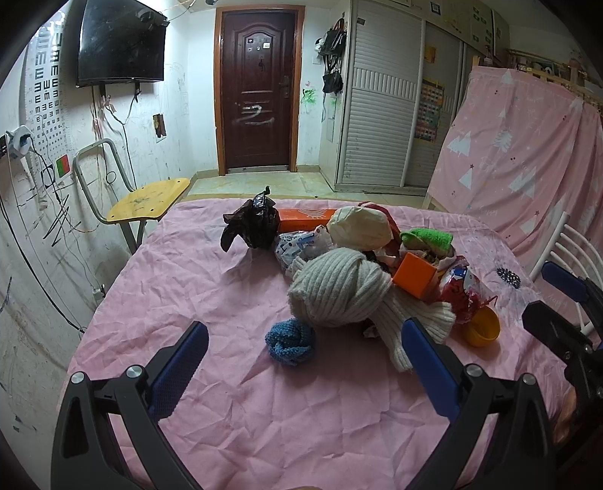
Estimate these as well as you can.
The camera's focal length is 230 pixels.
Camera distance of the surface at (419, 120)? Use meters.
1.91 m.
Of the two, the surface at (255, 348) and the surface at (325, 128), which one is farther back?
The surface at (325, 128).
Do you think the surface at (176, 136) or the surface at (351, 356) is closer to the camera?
The surface at (351, 356).
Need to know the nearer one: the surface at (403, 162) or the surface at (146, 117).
The surface at (146, 117).
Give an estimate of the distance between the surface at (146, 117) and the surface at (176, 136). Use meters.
0.65 m.
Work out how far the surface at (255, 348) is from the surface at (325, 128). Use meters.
2.48 m.
